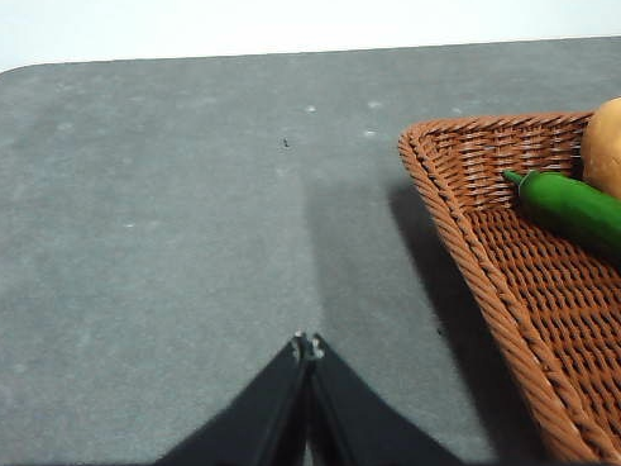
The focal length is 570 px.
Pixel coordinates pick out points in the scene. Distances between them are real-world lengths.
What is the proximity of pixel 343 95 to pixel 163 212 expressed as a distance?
27.2 centimetres

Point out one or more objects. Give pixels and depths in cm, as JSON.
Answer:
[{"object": "pepper", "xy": [620, 238], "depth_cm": 31.3}, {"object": "wicker basket", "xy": [487, 299], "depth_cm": 23.0}]

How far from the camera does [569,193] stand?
1.100 ft

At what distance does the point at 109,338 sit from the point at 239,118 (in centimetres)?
30.9

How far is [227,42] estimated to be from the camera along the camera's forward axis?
0.728 metres

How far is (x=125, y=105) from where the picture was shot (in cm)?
59.6

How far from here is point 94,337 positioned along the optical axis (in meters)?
0.305

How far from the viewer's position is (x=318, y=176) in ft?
1.488

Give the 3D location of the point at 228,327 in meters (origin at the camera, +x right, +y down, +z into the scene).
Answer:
(-0.044, 0.051, 0.309)

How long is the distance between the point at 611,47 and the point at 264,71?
431 mm

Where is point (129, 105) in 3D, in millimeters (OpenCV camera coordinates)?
(-187, -132, 596)

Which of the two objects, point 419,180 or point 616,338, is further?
point 419,180

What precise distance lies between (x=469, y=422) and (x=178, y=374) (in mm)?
139

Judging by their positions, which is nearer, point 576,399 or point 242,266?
point 576,399

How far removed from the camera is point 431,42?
29.72 inches

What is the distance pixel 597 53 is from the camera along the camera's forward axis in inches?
27.67

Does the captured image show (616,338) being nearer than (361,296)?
Yes

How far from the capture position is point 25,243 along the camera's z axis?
1.250 ft
